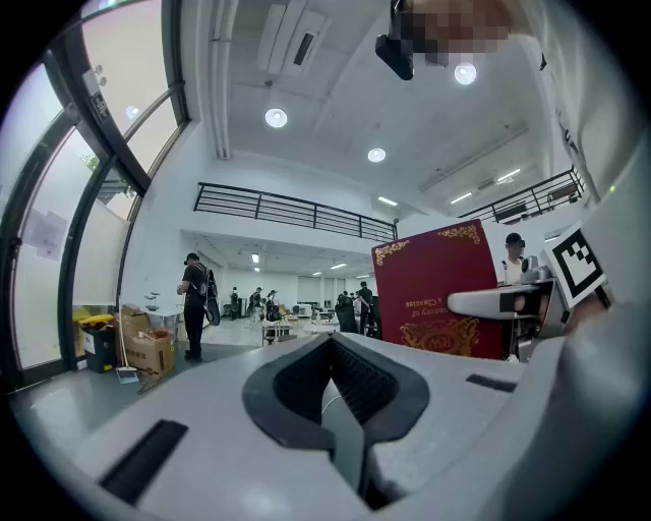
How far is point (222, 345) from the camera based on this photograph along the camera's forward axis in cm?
279.6

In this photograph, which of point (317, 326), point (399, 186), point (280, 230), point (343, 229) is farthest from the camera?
point (399, 186)

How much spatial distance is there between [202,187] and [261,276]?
5.152m

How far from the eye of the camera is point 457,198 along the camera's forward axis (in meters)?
6.440

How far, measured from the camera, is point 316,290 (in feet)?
26.837

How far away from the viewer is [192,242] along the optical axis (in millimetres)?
3454

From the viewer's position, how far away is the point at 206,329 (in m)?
4.337

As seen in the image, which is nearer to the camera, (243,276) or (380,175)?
(380,175)

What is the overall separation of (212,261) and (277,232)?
4215 millimetres

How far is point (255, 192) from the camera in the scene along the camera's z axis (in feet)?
12.018

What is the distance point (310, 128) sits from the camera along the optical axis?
148.90 inches

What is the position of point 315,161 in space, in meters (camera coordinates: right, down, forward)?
(-0.349, -3.179, 4.503)

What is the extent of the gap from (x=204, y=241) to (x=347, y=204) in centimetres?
485.3

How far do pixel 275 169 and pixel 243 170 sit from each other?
36.66 inches

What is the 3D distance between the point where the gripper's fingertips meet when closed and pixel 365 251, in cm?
454.9

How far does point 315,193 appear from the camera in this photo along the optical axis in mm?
4510

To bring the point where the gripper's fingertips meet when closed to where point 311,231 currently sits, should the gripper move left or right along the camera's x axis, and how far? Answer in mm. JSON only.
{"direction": "left", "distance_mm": 394}

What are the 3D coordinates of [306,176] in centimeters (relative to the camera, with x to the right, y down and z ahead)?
(-63.4, -262.7, 453.3)

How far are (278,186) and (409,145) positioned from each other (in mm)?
4670

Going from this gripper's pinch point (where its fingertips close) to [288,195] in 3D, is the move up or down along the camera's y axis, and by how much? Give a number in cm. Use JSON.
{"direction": "up", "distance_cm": 184.3}

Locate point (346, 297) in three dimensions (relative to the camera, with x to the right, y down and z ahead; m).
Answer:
(0.335, 0.660, 2.545)

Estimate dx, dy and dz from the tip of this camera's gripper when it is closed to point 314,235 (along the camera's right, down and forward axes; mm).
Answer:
(-314, -659, 3841)

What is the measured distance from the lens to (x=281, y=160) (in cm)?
409.6

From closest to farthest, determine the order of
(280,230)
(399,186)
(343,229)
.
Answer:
(280,230)
(343,229)
(399,186)

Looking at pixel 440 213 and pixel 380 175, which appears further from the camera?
pixel 440 213

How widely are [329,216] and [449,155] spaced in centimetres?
535.5
